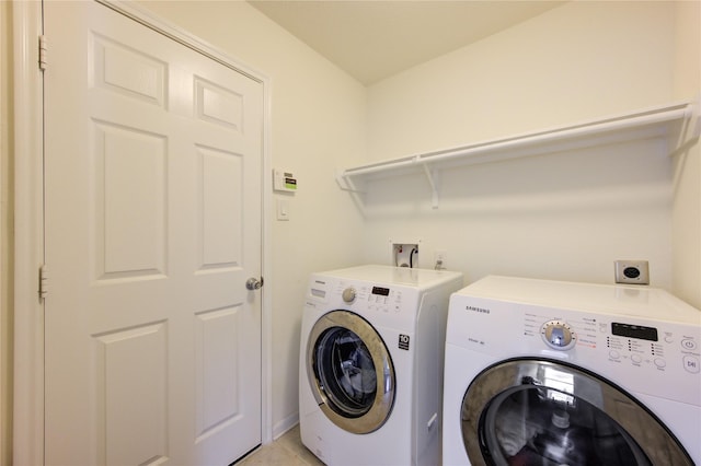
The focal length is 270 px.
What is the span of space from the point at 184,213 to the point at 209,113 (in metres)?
0.50

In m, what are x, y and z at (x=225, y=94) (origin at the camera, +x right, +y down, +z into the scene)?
(-0.62, -0.69, 1.36)

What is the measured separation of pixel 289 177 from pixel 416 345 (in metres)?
1.15

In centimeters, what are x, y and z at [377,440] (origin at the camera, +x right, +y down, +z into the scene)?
(11, 87, 115)

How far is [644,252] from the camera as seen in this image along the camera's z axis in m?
1.28

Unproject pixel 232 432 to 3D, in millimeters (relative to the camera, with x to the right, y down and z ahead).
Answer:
(-589, 1000, 1370)

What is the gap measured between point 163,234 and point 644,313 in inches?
65.8

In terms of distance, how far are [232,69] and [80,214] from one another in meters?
0.94

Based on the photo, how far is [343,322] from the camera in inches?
49.7

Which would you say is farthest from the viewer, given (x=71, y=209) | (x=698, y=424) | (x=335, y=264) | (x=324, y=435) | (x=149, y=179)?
(x=335, y=264)

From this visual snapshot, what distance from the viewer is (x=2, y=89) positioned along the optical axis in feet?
2.76

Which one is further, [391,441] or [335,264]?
[335,264]

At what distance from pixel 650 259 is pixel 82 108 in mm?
2411

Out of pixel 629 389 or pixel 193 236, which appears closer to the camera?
pixel 629 389

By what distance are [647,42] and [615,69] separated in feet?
0.45

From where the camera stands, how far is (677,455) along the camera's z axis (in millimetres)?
636

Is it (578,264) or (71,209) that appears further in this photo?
(578,264)

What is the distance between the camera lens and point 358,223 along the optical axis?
2209 millimetres

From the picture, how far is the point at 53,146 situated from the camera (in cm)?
90

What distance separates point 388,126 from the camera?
218 cm

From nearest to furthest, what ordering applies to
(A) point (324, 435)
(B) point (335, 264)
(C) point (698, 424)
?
(C) point (698, 424) → (A) point (324, 435) → (B) point (335, 264)

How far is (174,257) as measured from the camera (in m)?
1.18

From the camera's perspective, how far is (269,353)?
5.01 feet
